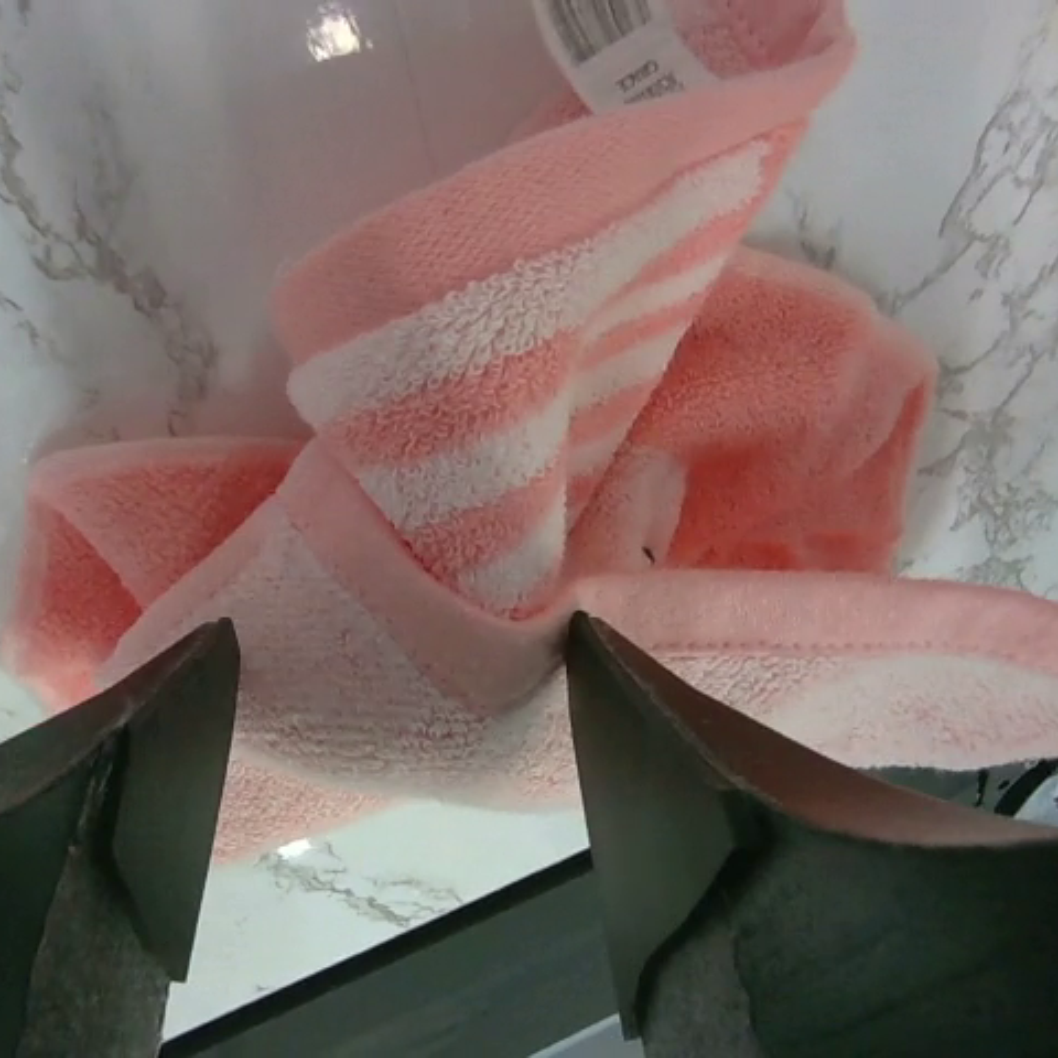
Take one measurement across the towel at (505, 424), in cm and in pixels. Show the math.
Physical span ≈ 20.6 cm
Edges: (31, 481), (933, 373)
Span in the image = √((933 − 31)² + (481 − 373)²) = 908 px
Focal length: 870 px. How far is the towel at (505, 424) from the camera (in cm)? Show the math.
Depth = focal length × physical span ÷ span in the image = 870 × 20.6 ÷ 908 = 19.7 cm
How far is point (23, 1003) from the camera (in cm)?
7.0
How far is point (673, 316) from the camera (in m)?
0.160
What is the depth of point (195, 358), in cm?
17.3
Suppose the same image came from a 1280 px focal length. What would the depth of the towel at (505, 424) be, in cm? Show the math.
Depth = focal length × physical span ÷ span in the image = 1280 × 20.6 ÷ 908 = 29.0 cm
